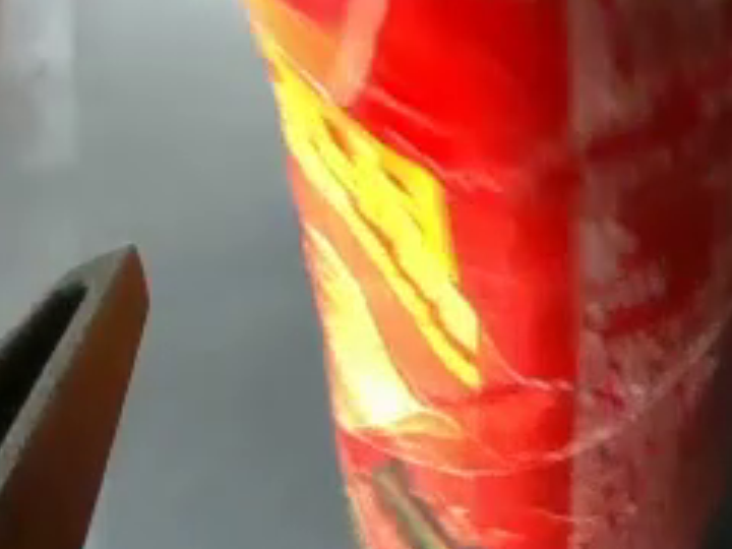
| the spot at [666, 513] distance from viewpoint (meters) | 0.14 |
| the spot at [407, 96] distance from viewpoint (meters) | 0.09 |
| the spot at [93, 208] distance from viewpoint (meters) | 0.34 |
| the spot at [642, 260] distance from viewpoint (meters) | 0.10 |
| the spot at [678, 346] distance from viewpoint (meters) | 0.11 |
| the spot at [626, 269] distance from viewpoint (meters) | 0.10 |
